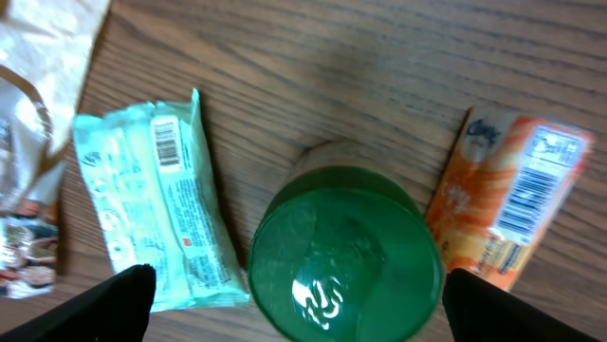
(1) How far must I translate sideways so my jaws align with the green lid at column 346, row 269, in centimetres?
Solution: My estimate is 1.5 cm to the right.
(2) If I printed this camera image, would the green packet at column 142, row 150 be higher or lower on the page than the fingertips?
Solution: In the camera image, the green packet at column 142, row 150 appears higher than the fingertips.
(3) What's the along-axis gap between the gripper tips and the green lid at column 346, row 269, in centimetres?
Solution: 0.6 cm or so.
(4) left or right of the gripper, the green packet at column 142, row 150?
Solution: Left, I think.
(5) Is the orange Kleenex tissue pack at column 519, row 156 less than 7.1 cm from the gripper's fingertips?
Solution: No
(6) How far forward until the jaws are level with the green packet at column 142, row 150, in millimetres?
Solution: 89 mm or so.
